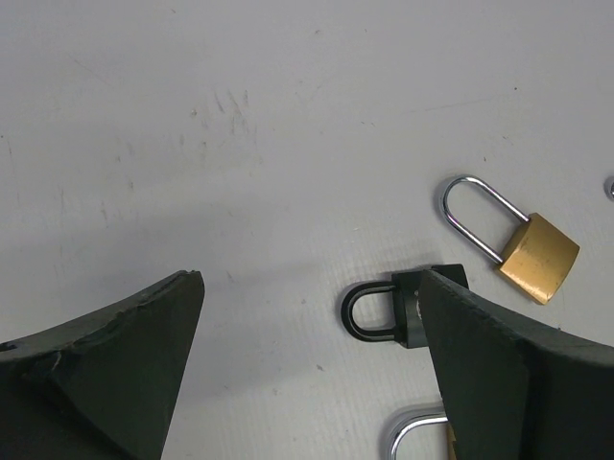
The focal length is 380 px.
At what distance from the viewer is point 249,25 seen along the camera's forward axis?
0.29 meters

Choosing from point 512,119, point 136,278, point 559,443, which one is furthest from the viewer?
point 512,119

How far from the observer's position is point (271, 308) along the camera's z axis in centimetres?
26.6

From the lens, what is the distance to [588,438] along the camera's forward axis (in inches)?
2.39

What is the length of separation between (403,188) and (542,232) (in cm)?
11.1

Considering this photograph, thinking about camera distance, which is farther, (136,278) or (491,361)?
(136,278)

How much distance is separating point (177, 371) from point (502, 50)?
0.35m

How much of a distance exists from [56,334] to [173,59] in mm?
252

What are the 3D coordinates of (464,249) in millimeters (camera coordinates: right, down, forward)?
(122, 12, 291)

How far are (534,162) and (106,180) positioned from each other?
333 millimetres

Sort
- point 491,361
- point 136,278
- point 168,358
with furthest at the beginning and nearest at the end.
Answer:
1. point 136,278
2. point 168,358
3. point 491,361

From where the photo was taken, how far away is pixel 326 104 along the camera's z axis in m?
0.29

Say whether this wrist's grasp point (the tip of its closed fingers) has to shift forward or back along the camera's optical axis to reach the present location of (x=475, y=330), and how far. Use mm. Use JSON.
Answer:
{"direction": "back", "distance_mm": 52}

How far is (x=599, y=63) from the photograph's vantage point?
0.33 metres

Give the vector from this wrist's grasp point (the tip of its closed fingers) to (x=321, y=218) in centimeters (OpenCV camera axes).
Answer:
(1.1, -3.0, 12.9)

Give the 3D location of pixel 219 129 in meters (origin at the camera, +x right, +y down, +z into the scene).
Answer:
(-0.065, -0.077, 0.276)

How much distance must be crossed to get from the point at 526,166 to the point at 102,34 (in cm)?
34.5

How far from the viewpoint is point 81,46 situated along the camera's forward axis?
0.27 metres

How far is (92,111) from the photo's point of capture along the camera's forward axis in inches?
10.46

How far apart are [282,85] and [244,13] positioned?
65 mm

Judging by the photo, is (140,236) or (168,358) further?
(140,236)

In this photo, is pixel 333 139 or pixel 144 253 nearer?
pixel 144 253

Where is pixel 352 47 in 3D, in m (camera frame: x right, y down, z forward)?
(0.036, -0.149, 0.299)

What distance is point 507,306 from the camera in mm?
290

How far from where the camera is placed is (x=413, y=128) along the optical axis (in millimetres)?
297

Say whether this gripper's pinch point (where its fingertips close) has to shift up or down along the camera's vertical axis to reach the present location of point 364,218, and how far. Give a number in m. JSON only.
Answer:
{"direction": "up", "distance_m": 0.029}

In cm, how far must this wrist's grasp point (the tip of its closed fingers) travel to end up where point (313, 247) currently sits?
12.6
